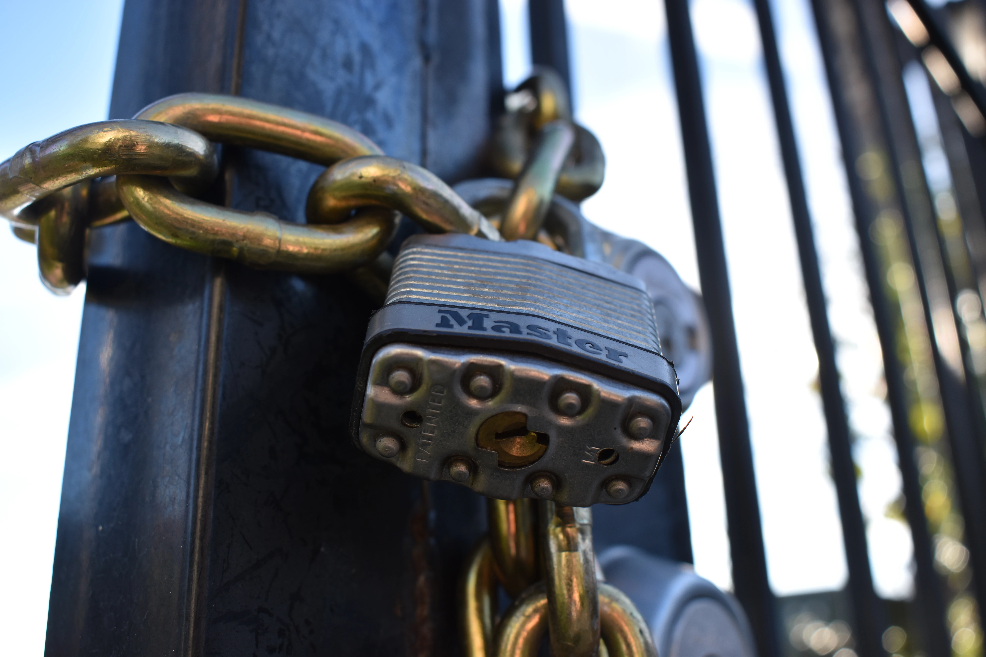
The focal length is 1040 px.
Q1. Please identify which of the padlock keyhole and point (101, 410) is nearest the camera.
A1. padlock keyhole

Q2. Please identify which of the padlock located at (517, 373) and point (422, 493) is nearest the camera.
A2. padlock located at (517, 373)

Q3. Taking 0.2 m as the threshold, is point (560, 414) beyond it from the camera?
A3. No.

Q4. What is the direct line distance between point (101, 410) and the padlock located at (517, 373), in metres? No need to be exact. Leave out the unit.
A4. 0.09

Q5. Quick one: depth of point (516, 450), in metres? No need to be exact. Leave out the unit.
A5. 0.16

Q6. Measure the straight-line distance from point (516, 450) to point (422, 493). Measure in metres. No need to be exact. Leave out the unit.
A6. 0.04

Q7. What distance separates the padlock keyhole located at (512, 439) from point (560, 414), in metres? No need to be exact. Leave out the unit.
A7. 0.01

